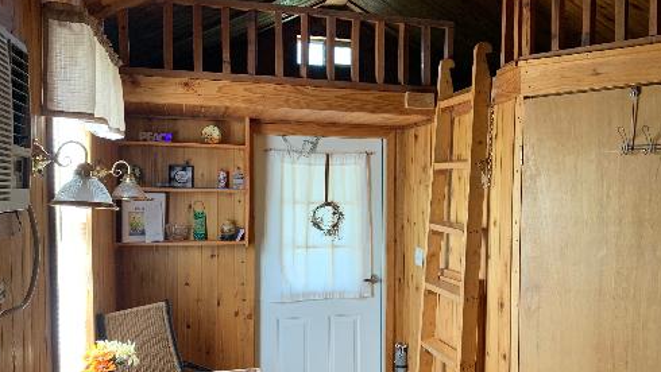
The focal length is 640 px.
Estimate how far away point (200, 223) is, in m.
4.184
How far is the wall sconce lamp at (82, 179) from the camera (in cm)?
179.6
